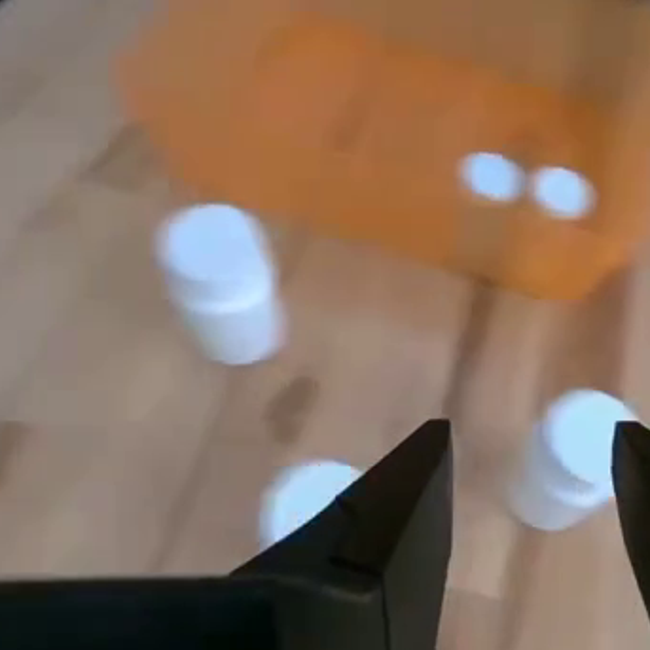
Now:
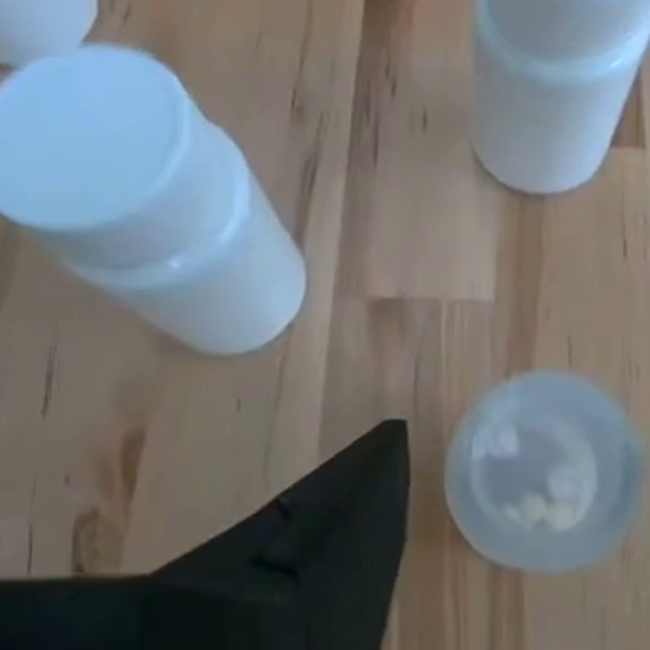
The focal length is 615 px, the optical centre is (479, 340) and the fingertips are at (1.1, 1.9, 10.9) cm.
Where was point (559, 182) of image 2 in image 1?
[553, 527]
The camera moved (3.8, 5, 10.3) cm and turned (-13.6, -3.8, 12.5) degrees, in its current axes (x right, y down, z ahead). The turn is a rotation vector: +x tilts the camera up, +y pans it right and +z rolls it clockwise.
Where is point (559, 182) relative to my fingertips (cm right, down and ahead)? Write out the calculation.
Same point in image 1: (553, 527)
Lens distortion: small
With the camera's turn undone = (553, 527) rotated by (13.6, 3.8, -12.5) degrees = (613, 354)
Shift in y = 354 − 182 = 172 px
Pixels from centre = 354 − 340 = 14 px
Depth = (focal length × move down − pixels from centre × move ahead) ÷ shift = (615 × 5 − 14 × 10.3) ÷ 172 = (3075 − 144.2) ÷ 172 = 2930.8 ÷ 172 = 17.0 cm
Right of the camera = (x − centre x) × depth ÷ focal length = (559 − 479) × 17.0 ÷ 615 = 2.2 cm
Down from the camera = (y − centre y) × depth ÷ focal length = (182 − 340) × 17.0 ÷ 615 = -4.4 cm
From the fingertips = (right, down, depth) − fingertips = (2.2, -4.4, 17.0) − (1.1, 1.9, 10.9) = (1.1, -6.3, 6.1) cm
Between the fingers? no
